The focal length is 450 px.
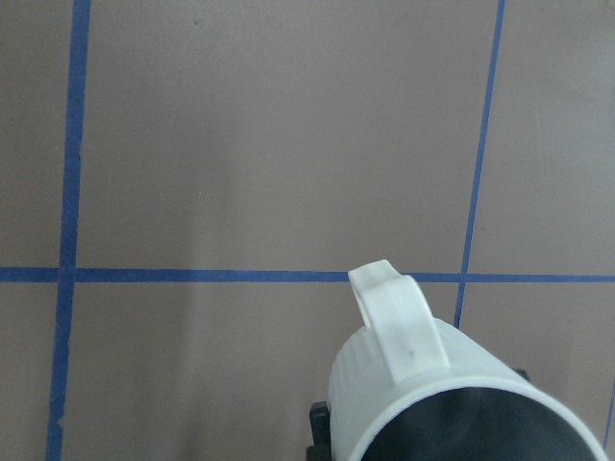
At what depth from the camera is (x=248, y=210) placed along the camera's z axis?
361 millimetres

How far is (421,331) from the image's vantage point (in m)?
0.151

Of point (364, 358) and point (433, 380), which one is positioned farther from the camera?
point (364, 358)

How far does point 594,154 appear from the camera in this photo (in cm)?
61.1

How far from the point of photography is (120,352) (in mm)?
323

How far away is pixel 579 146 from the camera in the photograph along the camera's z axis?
0.591 m

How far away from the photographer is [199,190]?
13.35 inches

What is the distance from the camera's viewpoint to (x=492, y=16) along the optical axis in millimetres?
479

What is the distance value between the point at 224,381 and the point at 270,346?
0.048 metres

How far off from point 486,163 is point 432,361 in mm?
404

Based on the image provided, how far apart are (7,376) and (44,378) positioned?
2.2cm

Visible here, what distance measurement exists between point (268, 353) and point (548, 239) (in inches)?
15.98

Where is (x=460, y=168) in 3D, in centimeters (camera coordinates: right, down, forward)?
(16.4, -6.9, 48.0)

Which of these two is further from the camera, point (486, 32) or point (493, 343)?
point (493, 343)

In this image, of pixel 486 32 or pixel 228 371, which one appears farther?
pixel 486 32

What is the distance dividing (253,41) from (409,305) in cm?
27.1

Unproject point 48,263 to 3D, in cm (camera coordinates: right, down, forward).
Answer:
(-17.1, 2.0, 29.3)

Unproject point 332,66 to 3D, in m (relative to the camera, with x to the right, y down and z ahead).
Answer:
(0.022, -0.144, 0.386)

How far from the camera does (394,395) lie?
145 mm

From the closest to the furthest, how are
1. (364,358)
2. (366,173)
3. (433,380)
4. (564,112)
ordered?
(433,380)
(364,358)
(366,173)
(564,112)

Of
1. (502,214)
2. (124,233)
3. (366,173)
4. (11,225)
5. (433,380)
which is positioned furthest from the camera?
(502,214)

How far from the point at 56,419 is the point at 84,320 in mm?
70

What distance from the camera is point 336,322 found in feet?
1.373
